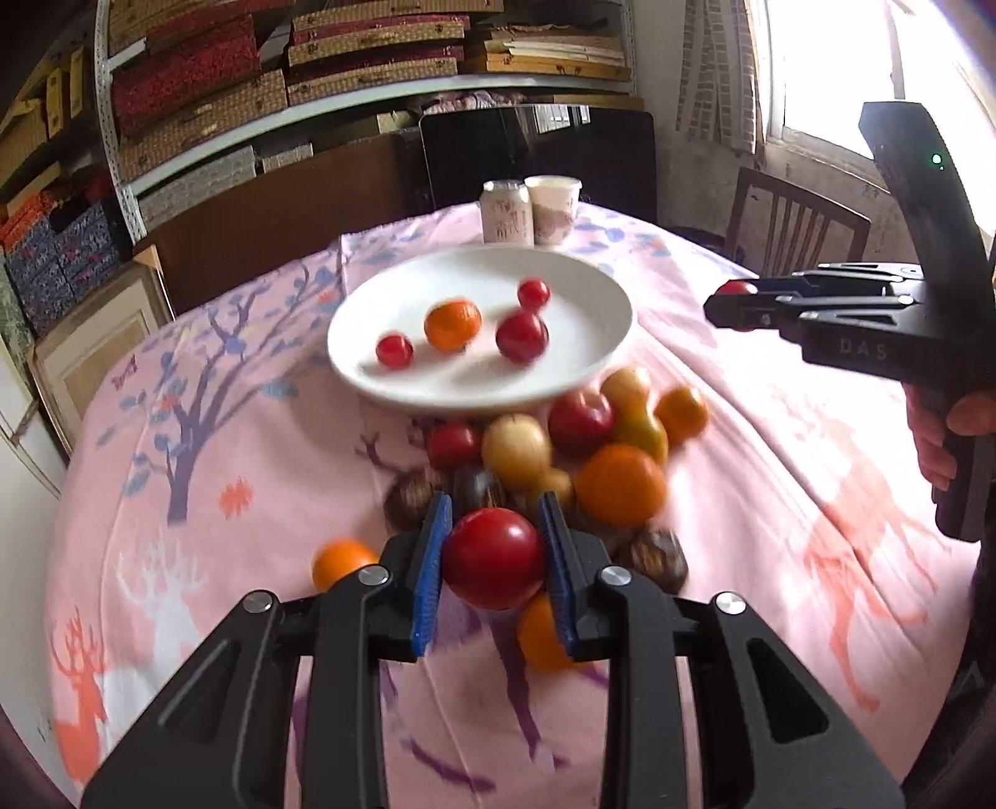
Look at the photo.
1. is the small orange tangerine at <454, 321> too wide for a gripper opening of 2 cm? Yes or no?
yes
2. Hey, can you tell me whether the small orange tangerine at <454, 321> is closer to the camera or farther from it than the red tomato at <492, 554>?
farther
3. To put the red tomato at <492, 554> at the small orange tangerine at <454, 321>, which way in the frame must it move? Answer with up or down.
up
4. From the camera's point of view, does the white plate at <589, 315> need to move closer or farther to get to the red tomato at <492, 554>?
closer
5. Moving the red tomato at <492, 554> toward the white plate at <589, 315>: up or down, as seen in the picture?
up
